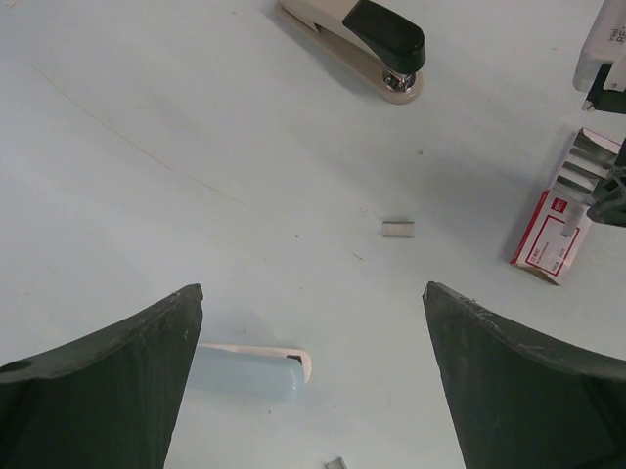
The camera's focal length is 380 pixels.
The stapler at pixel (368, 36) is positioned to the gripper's right.
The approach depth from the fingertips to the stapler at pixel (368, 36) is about 21.5 centimetres.
